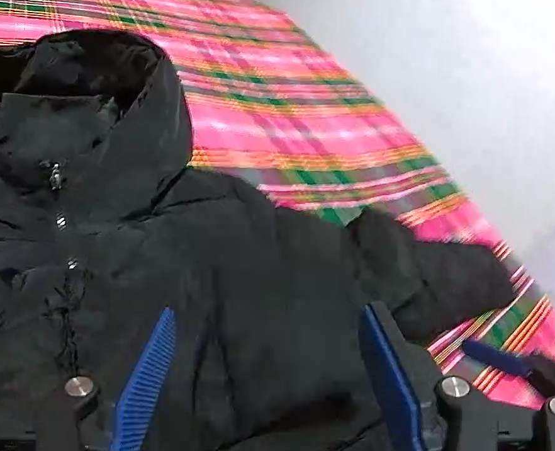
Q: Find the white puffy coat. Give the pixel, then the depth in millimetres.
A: I don't see the white puffy coat anywhere in the frame.
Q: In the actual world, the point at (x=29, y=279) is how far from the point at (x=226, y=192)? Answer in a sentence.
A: The straight-line distance between the point at (x=29, y=279) and the point at (x=226, y=192) is 210 mm.
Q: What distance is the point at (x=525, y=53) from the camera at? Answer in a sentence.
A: Looking through the camera, the point at (x=525, y=53) is about 1058 mm away.
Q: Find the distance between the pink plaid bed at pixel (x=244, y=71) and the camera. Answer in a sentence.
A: Relative to the camera, the pink plaid bed at pixel (x=244, y=71) sits at a depth of 733 mm.
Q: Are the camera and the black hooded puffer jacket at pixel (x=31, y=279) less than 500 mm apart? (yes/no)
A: Yes
